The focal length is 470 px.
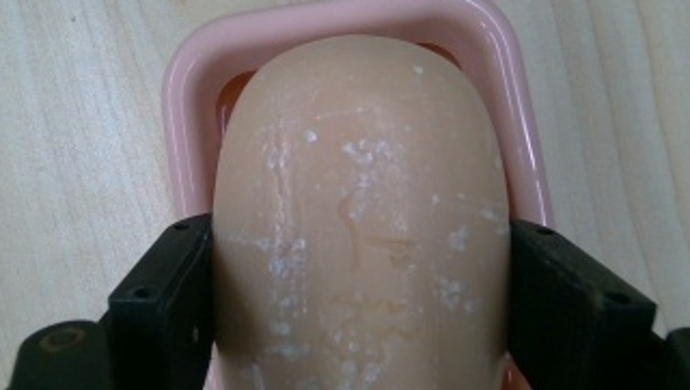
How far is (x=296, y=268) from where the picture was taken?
69 millimetres

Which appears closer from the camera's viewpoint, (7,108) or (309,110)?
(309,110)

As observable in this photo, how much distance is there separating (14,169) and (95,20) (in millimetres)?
52

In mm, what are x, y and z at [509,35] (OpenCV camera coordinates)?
(38, -37, 113)

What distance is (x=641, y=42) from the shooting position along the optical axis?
0.492 ft

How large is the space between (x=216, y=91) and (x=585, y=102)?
0.109 metres

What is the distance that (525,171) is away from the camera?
0.365 ft

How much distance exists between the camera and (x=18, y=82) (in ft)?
0.446

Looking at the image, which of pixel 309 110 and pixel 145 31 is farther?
pixel 145 31

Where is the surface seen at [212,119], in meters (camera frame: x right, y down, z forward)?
(-0.032, -0.018, 0.111)

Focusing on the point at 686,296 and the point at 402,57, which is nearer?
the point at 402,57

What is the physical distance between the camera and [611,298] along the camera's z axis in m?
0.067

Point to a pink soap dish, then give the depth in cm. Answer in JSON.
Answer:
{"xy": [186, 82], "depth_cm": 10.7}

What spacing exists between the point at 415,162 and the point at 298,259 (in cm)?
2.3

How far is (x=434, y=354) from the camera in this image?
7.0 centimetres

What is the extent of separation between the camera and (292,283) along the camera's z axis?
0.069m

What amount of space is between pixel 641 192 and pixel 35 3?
19.3 cm

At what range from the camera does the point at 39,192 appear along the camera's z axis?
13.4 centimetres
